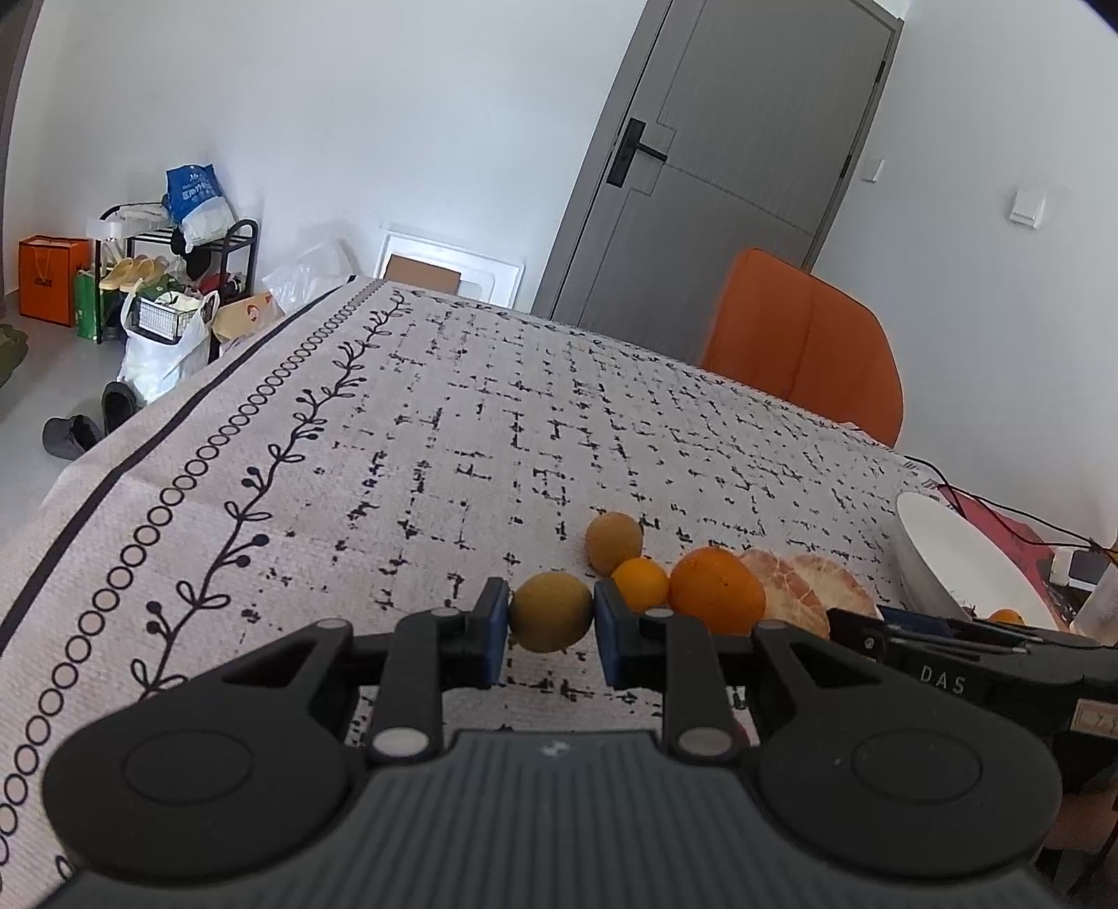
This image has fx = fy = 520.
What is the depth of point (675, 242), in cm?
157.8
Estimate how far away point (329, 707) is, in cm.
7.3
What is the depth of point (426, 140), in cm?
136.0
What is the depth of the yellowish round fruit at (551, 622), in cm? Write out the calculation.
True span ≈ 2.3 cm
Edge pixels: (551, 571), (551, 652)
Span in the image = 652 − 571 = 81 px
Distance = focal length × true span ÷ span in the image = 520 × 2.3 ÷ 81 = 14.8 cm
